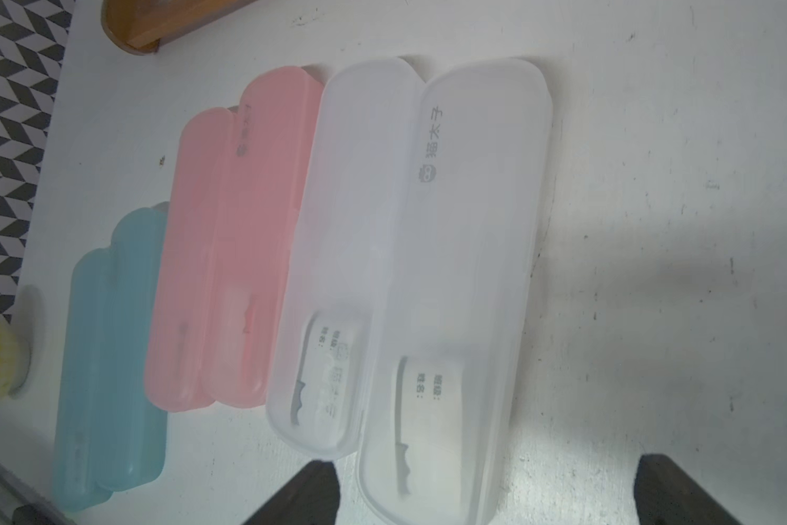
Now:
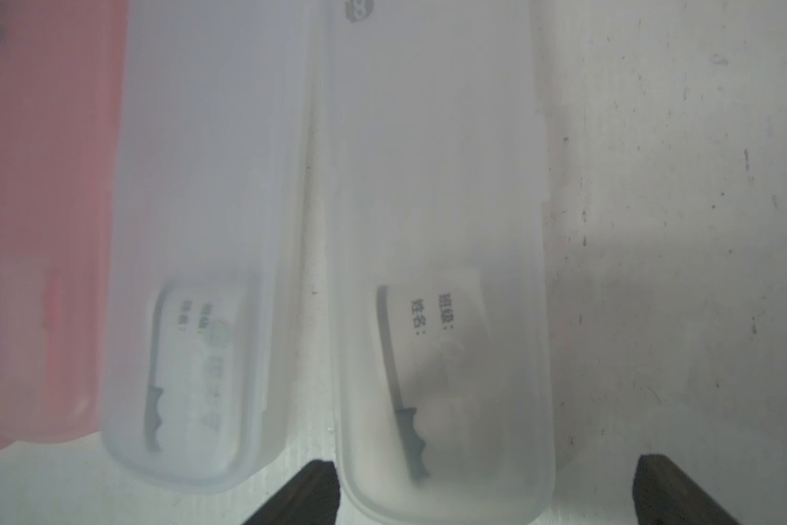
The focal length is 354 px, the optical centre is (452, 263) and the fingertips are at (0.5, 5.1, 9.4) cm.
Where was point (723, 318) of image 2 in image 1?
[705, 394]
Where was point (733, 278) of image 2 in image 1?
[714, 362]
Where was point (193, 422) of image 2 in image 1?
[320, 409]
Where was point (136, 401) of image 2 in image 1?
[288, 388]
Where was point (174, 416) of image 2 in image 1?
[309, 402]
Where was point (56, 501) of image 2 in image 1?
[231, 446]
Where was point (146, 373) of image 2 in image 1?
[296, 371]
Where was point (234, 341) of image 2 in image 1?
[350, 358]
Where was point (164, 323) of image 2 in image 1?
[310, 340]
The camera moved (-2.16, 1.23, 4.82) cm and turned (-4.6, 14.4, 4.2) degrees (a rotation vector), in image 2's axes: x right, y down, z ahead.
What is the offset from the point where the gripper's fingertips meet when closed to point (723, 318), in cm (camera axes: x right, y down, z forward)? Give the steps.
Match in image 1: (705, 394)
Lens distortion: small
With the camera's turn undone = (705, 394) rotated by (4.6, -14.4, -4.2) degrees = (591, 335)
Shift in x = 591 - 723 = -132 px
Pixels from centre = 591 - 452 = 139 px
Depth = (focal length · move right - pixels from centre · move ahead) / shift = (354 · (-2.16) - 139 · 4.82) / (-132) = (-764.64 - 669.98) / (-132) = -1434.62 / (-132) = 10.9 cm
Right of the camera = (x - centre x) · depth / focal length = (723 - 452) · 10.9 / 354 = 8.3 cm
Down from the camera = (y - centre y) · depth / focal length = (318 - 263) · 10.9 / 354 = 1.7 cm
Offset = (right, down, depth) - fingertips = (8.3, 1.7, 10.9) - (0.5, 5.1, 9.4) = (7.8, -3.4, 1.5) cm
Between the fingers? no
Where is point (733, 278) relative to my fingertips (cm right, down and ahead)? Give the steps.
Match in image 1: (714, 362)
Lens distortion: small
With the camera's turn undone = (714, 362) rotated by (4.6, -14.4, -4.2) degrees = (597, 307)
Shift in x = 597 - 733 = -136 px
Pixels from centre = 597 - 452 = 145 px
Depth = (focal length · move right - pixels from centre · move ahead) / shift = (354 · (-2.16) - 145 · 4.82) / (-136) = (-764.64 - 698.9) / (-136) = -1463.54 / (-136) = 10.8 cm
Right of the camera = (x - centre x) · depth / focal length = (733 - 452) · 10.8 / 354 = 8.6 cm
Down from the camera = (y - centre y) · depth / focal length = (278 - 263) · 10.8 / 354 = 0.5 cm
Offset = (right, down, depth) - fingertips = (8.6, 0.5, 10.8) - (0.5, 5.1, 9.4) = (8.1, -4.6, 1.4) cm
Between the fingers? no
